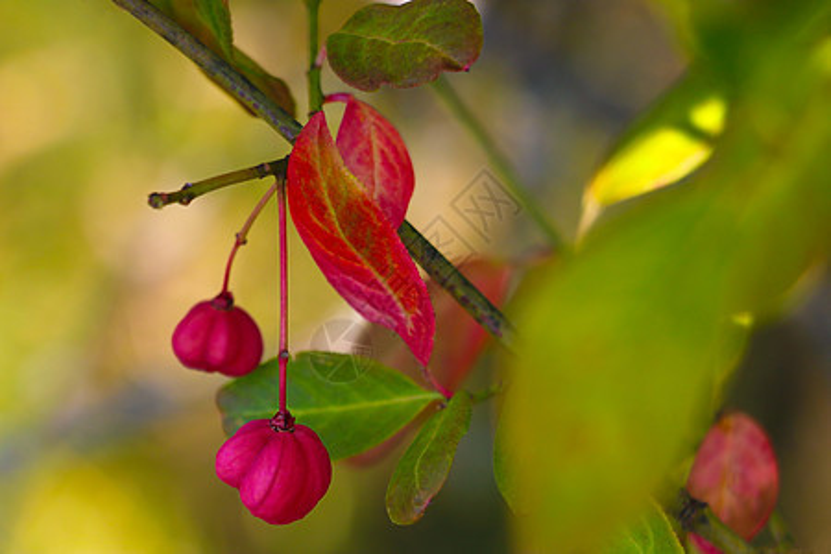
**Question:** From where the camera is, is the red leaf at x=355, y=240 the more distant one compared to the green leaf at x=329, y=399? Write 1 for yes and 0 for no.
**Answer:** 0

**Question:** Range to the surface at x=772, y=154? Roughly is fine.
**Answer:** 10 cm.

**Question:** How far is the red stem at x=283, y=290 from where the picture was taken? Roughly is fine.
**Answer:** 16 cm.

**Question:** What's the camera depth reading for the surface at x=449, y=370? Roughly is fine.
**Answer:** 22 cm.

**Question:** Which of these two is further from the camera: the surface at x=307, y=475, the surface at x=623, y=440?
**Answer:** The surface at x=307, y=475.

